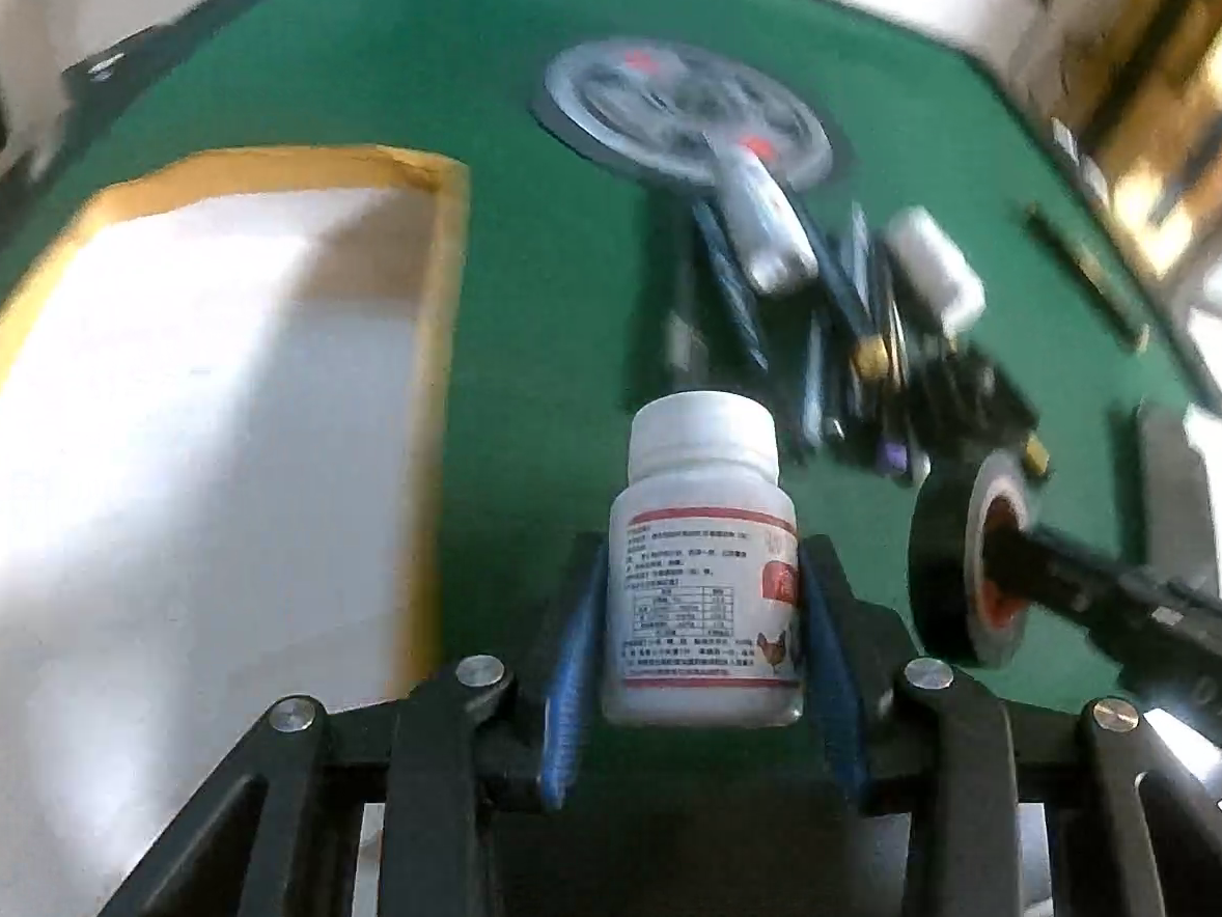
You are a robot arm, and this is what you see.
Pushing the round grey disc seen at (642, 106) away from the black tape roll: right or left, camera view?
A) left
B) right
A
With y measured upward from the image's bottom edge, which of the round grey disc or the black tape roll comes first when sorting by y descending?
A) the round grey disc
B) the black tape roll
A
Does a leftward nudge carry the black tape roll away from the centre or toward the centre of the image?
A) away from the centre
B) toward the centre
B
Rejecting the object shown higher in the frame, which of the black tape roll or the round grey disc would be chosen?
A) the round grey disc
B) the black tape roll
B
